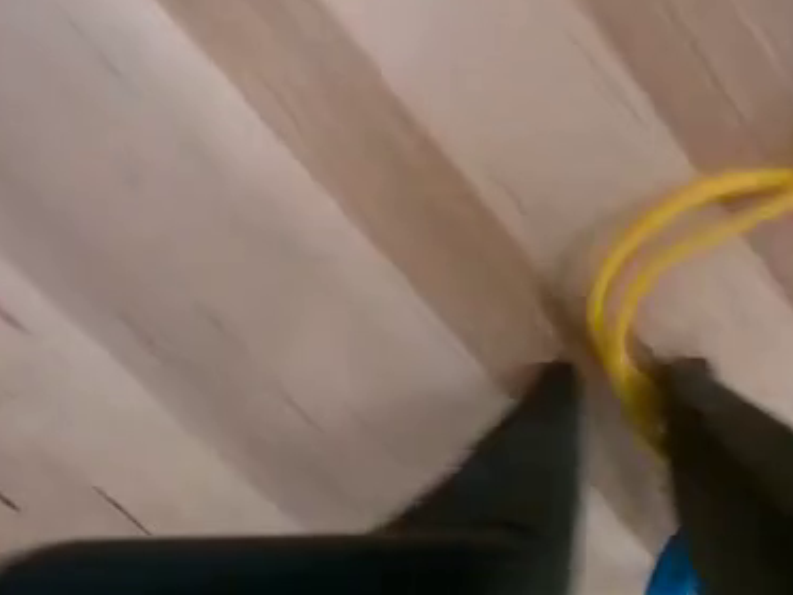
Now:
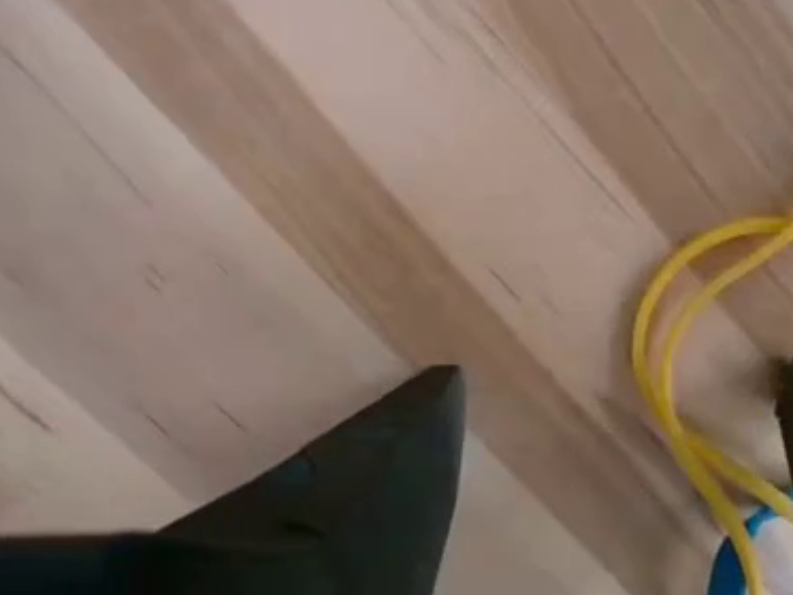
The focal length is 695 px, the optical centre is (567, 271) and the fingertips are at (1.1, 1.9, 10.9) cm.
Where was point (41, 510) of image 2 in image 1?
[19, 417]
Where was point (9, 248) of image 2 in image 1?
[0, 151]
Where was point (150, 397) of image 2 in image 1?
[139, 309]
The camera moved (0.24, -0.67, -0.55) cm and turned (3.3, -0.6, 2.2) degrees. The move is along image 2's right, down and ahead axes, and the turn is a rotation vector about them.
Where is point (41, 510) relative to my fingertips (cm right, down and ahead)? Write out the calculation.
Same point in image 1: (19, 417)
Lens distortion: small
Corrected for the turn = (19, 417) rotated by (-3.3, 0.6, -2.2) degrees = (30, 479)
Disparity in y = 479 - 510 = -31 px
Pixels from centre = 479 - 271 = 208 px
Depth = (focal length × move down - pixels from centre × move ahead) / disparity = (695 × (-0.67) - 208 × (-0.55)) / (-31) = (-465.65 - (-114.4)) / (-31) = -351.25 / (-31) = 11.3 cm
Right of the camera ≈ -8.7 cm
Down from the camera ≈ 4.0 cm
Offset = (right, down, depth) - fingertips = (-8.7, 4.0, 11.3) - (1.1, 1.9, 10.9) = (-9.8, 2.1, 0.4) cm
Is that point where the fingertips would close? no
